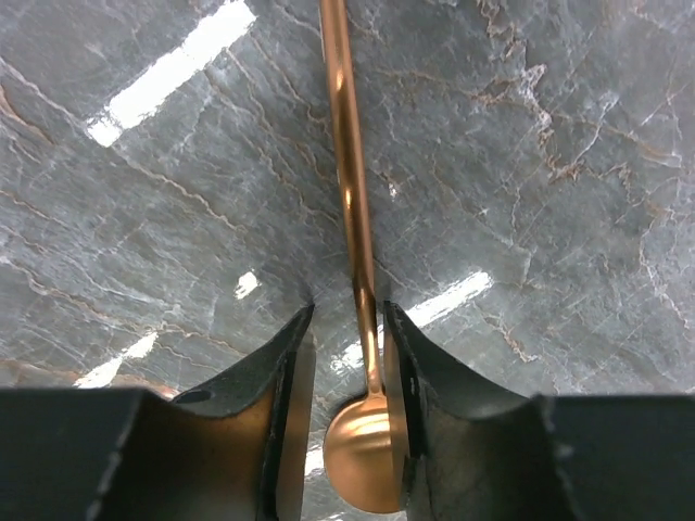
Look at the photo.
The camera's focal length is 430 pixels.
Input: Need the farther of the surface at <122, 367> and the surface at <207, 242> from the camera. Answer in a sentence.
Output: I'd go with the surface at <122, 367>.
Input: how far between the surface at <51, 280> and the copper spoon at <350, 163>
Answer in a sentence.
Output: I'd say 0.102 m.
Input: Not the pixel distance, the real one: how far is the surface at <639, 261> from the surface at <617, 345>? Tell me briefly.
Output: Estimated: 0.042 m.
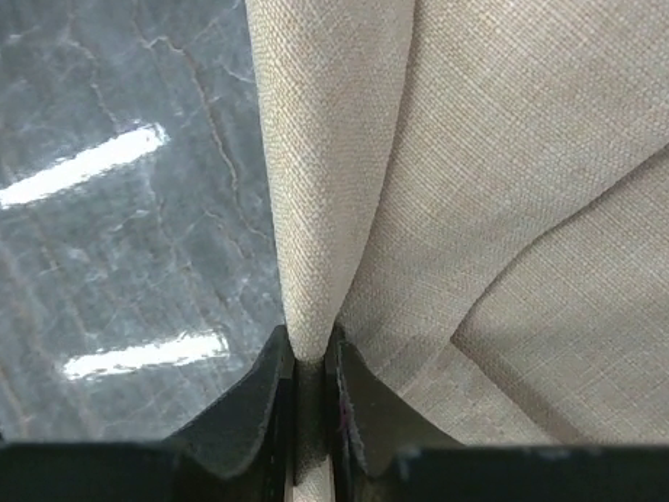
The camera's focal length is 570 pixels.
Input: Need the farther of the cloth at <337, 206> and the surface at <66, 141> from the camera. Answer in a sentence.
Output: I'd go with the surface at <66, 141>.
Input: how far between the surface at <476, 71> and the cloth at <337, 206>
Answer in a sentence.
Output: I'd say 0.043 m.
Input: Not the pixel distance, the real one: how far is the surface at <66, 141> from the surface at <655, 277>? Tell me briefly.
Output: Estimated: 0.185 m.
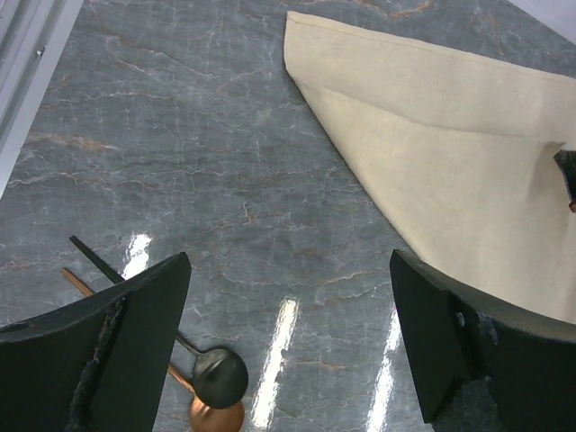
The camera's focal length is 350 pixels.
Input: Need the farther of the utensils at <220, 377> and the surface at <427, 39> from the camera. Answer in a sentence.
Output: I'd go with the surface at <427, 39>.
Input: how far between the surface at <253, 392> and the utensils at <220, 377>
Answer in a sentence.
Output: I'd say 0.048 m.
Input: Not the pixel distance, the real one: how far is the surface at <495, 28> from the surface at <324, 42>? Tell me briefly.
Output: Estimated: 0.258 m.
